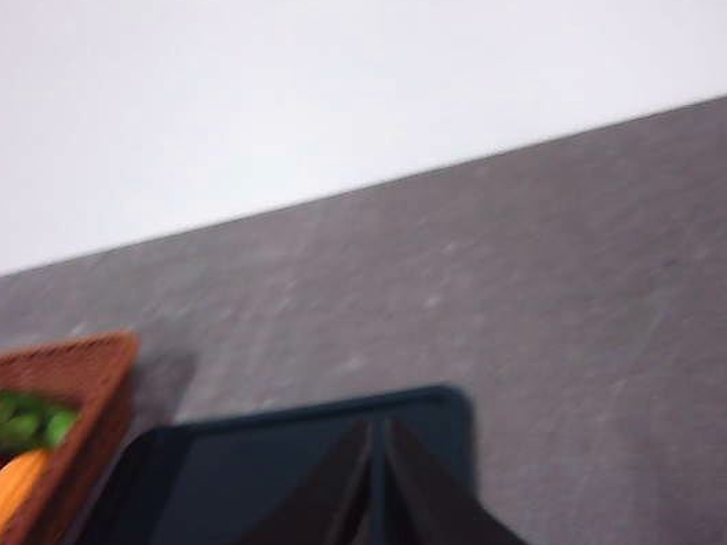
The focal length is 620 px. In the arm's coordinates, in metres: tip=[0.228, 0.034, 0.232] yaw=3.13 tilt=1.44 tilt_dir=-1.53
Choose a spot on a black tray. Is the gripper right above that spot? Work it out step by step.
Black tray: at (254, 496)
Going straight down, the gripper lands: below the picture
Error right in the picture ≈ -0.154 m
Error up in the picture ≈ 0.197 m
Picture right, in the arm's axes = (cos(yaw), sin(yaw)) = (cos(3.13), sin(3.13)) = (-1.000, 0.012)
Picture up, in the arm's axes = (-sin(yaw), cos(yaw)) = (-0.012, -1.000)
Move = error right × picture right + error up × picture up = -0.154 × (-1.000, 0.012) + 0.197 × (-0.012, -1.000) = (0.152, -0.199) m
Goal = tip + move = (0.228, 0.034) + (0.152, -0.199) = (0.380, -0.165) m
Distance to move = √(0.152² + (-0.199)²) = 0.250 m
Lined up (within 0.02 m)? 0.250 ≥ 0.02, so no
